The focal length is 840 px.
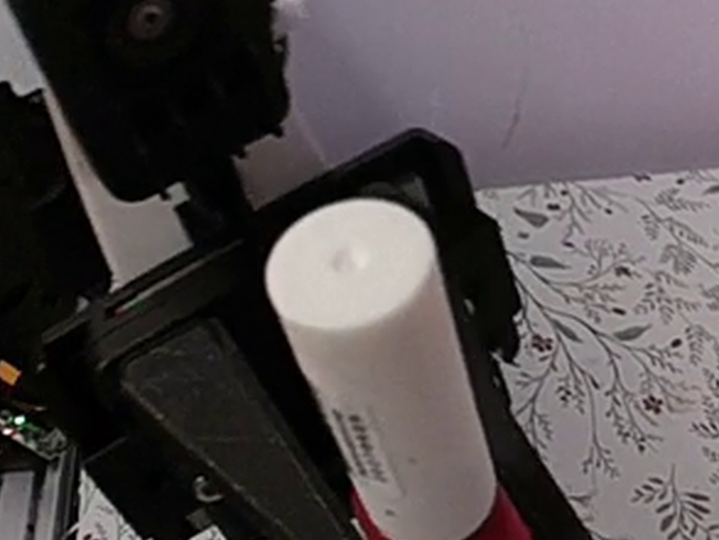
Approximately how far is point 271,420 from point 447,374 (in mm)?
61

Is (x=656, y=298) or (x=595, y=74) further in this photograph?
(x=595, y=74)

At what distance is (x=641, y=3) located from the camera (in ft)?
2.27

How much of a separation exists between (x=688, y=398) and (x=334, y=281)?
19.89 inches

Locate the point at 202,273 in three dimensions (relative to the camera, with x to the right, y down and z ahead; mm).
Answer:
(-30, 1, 160)

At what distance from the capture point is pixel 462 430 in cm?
8.3

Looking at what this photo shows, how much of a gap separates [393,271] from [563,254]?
0.60 m

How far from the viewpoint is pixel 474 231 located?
177 mm

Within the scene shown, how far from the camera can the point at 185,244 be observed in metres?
0.17

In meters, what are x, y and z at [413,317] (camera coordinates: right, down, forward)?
(0.004, 0.004, 0.069)

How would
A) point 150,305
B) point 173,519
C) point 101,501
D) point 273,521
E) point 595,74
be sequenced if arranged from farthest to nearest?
point 595,74
point 101,501
point 173,519
point 150,305
point 273,521

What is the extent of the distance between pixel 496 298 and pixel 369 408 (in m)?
0.12

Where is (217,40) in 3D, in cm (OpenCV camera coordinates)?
(-2.2, -3.4, 12.3)

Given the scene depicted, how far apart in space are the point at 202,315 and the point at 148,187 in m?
0.03

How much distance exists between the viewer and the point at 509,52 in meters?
0.71

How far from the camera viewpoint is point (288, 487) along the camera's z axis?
0.12m

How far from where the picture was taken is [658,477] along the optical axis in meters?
0.47

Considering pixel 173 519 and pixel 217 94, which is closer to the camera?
pixel 217 94

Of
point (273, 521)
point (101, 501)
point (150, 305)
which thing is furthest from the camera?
point (101, 501)

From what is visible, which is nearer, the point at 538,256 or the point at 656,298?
the point at 656,298

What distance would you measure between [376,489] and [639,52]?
720 mm

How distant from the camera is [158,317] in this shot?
0.15m

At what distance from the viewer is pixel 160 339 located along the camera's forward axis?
0.479ft
